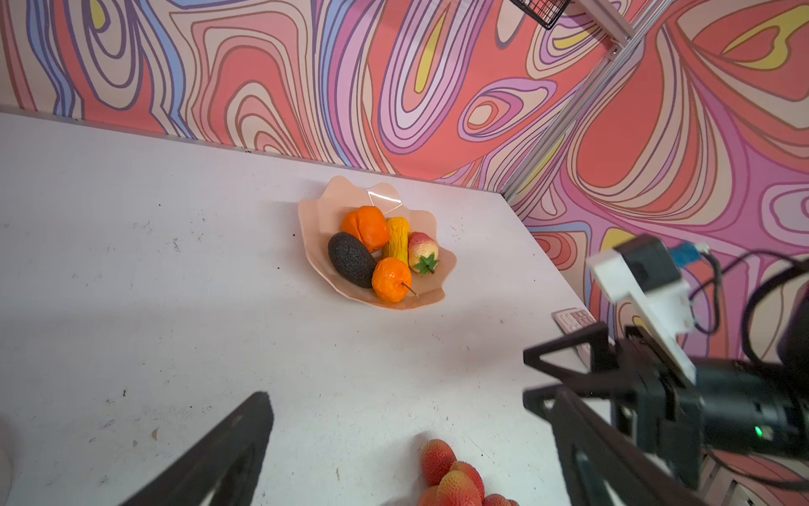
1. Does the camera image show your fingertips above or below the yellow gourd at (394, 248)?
below
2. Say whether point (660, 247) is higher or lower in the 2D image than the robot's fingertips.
higher
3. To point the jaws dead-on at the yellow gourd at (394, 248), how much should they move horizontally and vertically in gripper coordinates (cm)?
left 1.4 cm, down 11.3 cm
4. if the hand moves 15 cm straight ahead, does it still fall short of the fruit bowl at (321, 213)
yes
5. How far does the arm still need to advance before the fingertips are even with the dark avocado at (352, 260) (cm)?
about 27.6 cm
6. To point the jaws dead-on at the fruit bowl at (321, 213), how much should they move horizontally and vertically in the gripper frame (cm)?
left 12.7 cm, down 6.3 cm
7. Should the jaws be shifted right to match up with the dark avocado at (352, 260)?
no
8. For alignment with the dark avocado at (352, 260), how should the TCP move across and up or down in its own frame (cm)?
left 7.0 cm, down 9.8 cm
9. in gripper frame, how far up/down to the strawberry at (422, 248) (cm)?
down 10.9 cm
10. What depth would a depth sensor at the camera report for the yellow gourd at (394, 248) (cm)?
about 44.9 cm
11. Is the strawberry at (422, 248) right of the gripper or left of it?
right
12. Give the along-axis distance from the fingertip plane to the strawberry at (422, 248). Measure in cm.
about 33.2 cm
